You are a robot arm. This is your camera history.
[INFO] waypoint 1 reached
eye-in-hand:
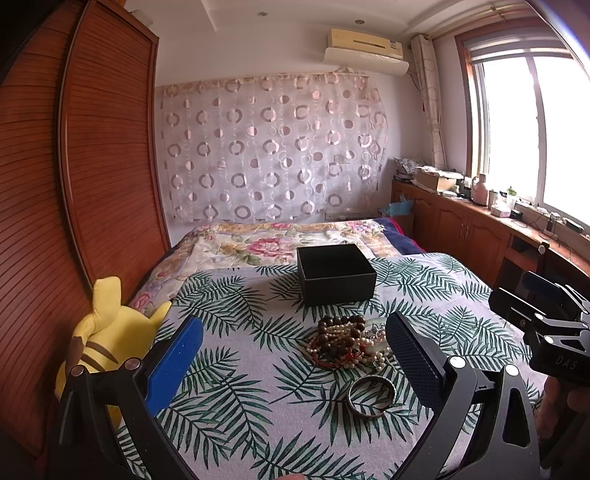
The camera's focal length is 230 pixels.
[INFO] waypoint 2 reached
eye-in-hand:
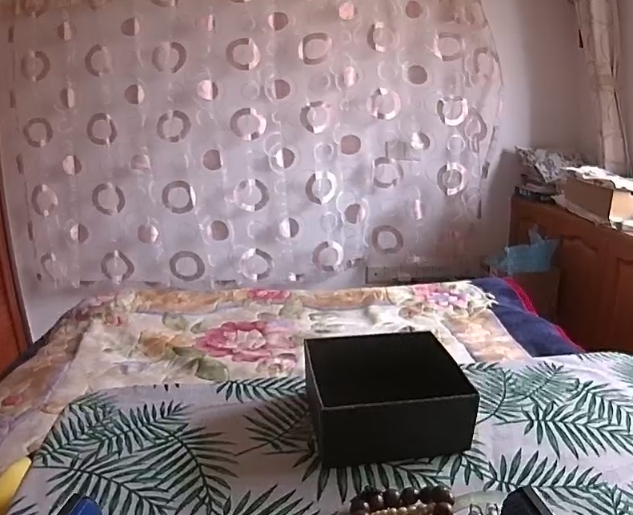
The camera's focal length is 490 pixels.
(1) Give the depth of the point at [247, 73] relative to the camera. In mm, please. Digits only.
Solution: 2066
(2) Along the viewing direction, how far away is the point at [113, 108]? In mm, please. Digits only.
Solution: 2007
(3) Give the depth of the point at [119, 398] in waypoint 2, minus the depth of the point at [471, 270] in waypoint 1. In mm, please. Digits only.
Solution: -776
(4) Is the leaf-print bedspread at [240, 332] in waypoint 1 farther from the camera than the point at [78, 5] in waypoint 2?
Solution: no
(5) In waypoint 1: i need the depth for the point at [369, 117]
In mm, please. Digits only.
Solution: 1919
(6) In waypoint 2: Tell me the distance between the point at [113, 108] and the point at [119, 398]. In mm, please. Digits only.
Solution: 1881
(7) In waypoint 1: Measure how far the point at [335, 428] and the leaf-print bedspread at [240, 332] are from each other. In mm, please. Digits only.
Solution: 204
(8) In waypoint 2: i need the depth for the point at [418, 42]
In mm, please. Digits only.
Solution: 2116
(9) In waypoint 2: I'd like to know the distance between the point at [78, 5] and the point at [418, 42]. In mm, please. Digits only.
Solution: 1544
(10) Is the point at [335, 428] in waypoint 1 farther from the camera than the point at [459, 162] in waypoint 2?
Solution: no
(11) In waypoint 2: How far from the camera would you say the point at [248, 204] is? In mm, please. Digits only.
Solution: 2206
